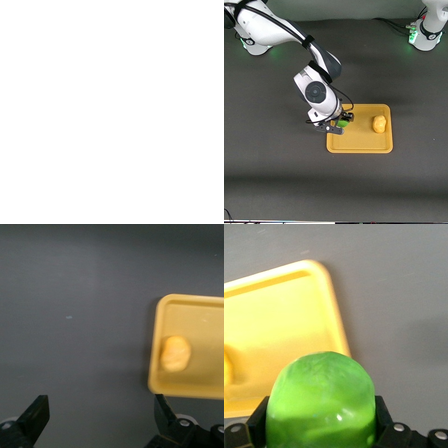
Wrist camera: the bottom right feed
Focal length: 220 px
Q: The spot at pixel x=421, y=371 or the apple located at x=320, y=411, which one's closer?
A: the apple located at x=320, y=411
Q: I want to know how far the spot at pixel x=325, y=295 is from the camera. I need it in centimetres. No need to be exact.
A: 34 centimetres
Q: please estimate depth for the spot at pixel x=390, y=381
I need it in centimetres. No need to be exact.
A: 39 centimetres
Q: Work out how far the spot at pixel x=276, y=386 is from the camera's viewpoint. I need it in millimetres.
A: 131 millimetres
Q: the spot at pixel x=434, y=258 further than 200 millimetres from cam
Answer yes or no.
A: yes
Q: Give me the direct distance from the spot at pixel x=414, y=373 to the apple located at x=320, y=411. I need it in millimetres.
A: 306 millimetres
